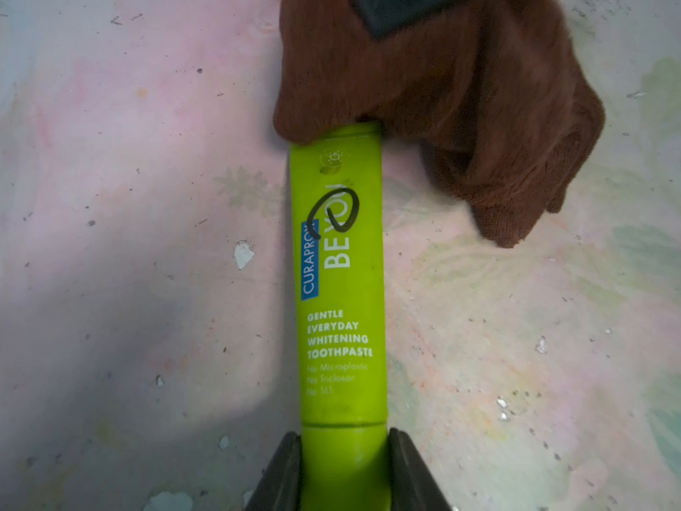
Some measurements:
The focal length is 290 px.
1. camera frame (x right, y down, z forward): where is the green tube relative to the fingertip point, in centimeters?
(-0.3, -8.6, 1.3)
